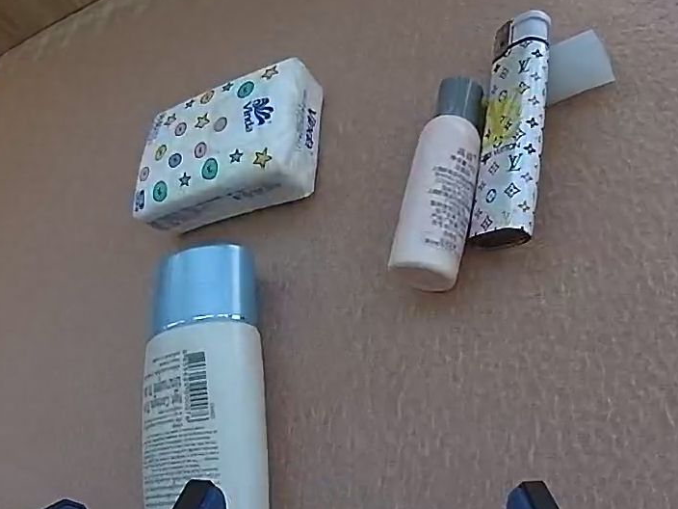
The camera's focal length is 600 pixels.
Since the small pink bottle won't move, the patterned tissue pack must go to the right in the image to meet it.
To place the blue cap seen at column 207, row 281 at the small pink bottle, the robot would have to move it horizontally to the right in the image.
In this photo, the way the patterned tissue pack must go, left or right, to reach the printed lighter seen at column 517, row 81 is right.
